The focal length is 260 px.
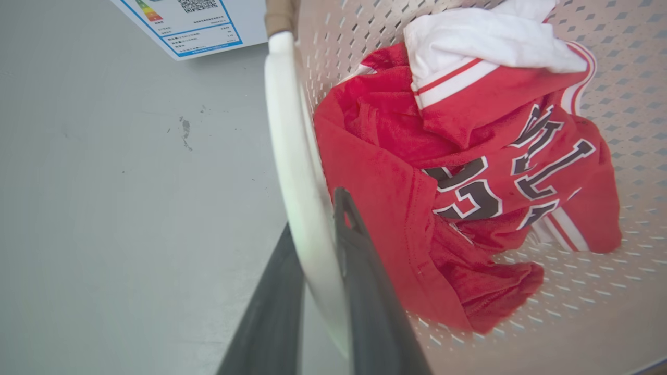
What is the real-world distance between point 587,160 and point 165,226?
381 mm

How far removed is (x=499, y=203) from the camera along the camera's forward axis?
205 millimetres

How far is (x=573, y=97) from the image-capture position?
7.90 inches

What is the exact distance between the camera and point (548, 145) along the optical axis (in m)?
0.199

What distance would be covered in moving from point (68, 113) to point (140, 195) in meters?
0.119

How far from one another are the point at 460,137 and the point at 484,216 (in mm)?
72

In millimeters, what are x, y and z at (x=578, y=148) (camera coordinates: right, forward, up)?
(195, 196, 24)

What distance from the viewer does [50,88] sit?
0.256 m

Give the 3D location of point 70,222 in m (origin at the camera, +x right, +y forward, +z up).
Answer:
(-0.275, 0.255, -0.046)

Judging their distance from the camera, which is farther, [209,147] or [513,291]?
[209,147]

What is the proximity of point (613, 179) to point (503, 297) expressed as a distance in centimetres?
13.9

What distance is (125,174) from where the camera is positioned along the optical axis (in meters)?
0.257

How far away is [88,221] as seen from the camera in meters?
0.255

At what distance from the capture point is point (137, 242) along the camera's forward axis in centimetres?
25.6

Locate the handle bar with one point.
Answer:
[291, 157]

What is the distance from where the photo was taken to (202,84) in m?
0.257

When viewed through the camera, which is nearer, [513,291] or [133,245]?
[513,291]

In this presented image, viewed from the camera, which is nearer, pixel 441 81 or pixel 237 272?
pixel 441 81
